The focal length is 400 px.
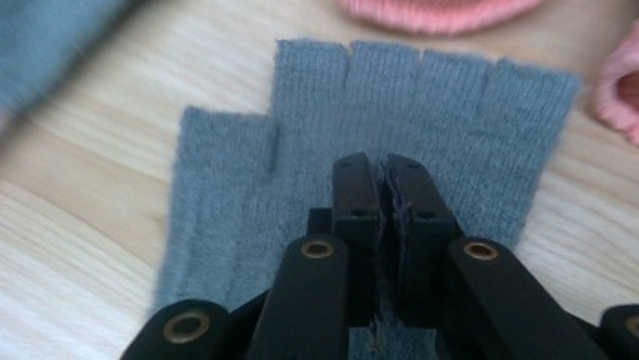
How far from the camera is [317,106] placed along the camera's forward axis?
10.6 centimetres

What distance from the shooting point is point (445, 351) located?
67 millimetres

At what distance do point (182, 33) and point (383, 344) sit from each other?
5.25 inches

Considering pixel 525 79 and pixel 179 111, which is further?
pixel 179 111

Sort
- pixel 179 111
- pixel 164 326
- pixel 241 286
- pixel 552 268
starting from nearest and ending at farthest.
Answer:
pixel 164 326
pixel 241 286
pixel 552 268
pixel 179 111

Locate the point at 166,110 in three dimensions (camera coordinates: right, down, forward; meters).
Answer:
(-0.054, -0.025, 0.143)

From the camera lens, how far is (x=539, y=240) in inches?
4.82

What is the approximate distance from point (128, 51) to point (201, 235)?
92mm

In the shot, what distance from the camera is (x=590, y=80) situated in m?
0.14

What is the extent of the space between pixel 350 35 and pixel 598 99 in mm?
89

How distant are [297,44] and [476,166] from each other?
66 millimetres

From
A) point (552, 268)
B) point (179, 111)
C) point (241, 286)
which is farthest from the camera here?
point (179, 111)

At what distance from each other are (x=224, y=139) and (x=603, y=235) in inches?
4.75

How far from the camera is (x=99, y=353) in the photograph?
0.380 ft

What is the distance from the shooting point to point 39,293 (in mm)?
122

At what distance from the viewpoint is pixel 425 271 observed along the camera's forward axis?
0.07 m

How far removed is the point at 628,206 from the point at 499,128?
0.228ft

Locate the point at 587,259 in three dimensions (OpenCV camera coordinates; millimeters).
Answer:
(84, 25, 120)

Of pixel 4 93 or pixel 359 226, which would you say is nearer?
pixel 359 226

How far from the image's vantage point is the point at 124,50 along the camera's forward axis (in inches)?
5.99

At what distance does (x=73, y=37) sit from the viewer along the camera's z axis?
0.470 feet

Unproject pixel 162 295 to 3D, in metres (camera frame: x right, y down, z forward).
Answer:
(-0.046, 0.034, 0.120)
